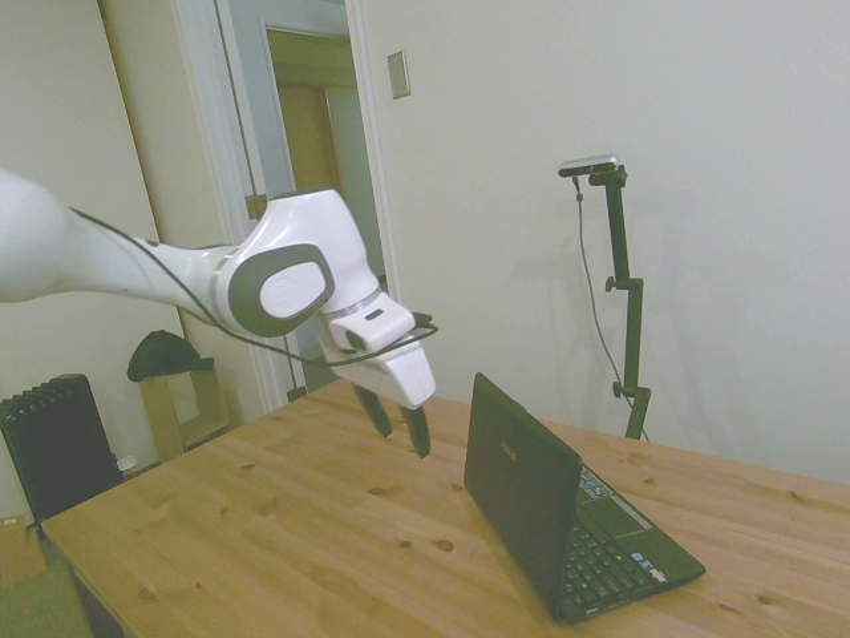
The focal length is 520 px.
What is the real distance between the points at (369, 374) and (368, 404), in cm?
9.2
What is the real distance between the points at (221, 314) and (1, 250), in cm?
19.2
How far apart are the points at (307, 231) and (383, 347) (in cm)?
14.3
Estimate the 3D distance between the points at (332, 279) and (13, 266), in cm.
26.1
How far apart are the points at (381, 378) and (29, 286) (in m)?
0.339
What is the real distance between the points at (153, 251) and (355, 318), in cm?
21.8
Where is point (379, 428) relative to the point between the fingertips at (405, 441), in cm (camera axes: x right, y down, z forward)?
-3.7, -1.3, 2.1
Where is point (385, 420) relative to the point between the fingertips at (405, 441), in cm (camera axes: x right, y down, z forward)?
-2.9, -2.3, 2.6
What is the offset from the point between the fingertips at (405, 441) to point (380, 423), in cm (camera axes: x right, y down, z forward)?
-3.5, -2.1, 2.1
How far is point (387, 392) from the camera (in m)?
0.615
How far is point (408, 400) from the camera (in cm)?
57.7
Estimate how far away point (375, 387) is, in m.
0.636
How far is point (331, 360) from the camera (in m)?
0.712
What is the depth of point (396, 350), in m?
0.564
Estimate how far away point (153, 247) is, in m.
0.541
